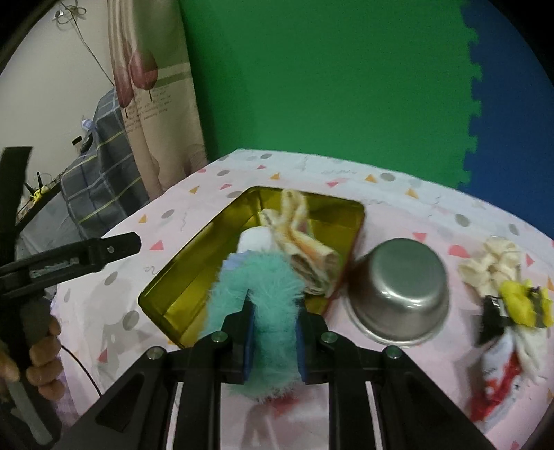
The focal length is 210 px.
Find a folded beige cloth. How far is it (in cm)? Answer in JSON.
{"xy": [301, 239], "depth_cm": 19.8}
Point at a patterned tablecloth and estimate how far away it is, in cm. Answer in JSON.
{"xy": [128, 280], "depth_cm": 27.9}
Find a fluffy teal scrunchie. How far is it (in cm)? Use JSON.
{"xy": [258, 294], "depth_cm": 11.1}
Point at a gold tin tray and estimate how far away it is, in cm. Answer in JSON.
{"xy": [194, 273], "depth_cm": 25.9}
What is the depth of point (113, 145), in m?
0.599
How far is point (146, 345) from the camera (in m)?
0.197
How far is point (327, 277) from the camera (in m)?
0.198
